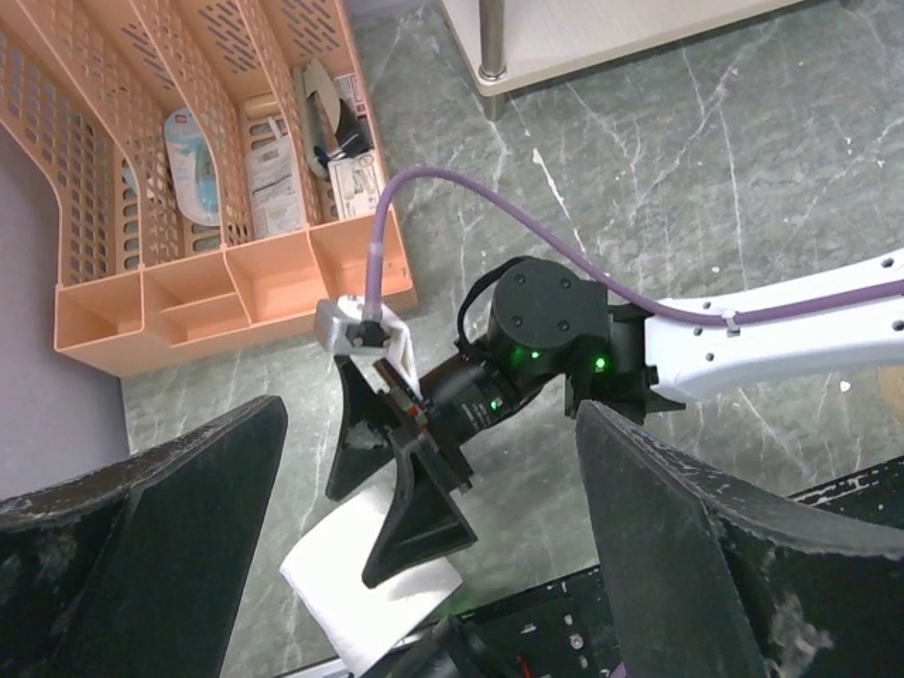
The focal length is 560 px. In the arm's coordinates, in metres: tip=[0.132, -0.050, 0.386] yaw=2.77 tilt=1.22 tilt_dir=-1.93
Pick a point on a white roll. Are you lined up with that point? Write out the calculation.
White roll: at (346, 602)
Going straight down, the gripper lands at: (478, 506)
Error right in the image ≈ -0.094 m
Error up in the image ≈ -0.073 m
Image right, in the arm's axes = (cos(yaw), sin(yaw)) = (cos(2.77), sin(2.77)) = (-0.932, 0.363)
Image up, in the arm's axes = (-sin(yaw), cos(yaw)) = (-0.363, -0.932)
Move = error right × image right + error up × image up = -0.094 × (-0.932, 0.363) + (-0.073) × (-0.363, -0.932) = (0.114, 0.034) m
Goal = tip + move = (0.132, -0.050) + (0.114, 0.034) = (0.246, -0.016) m
Distance to move = √(0.114² + 0.034²) = 0.119 m
Lined up (within 0.02 m)? 0.119 ≥ 0.02, so no
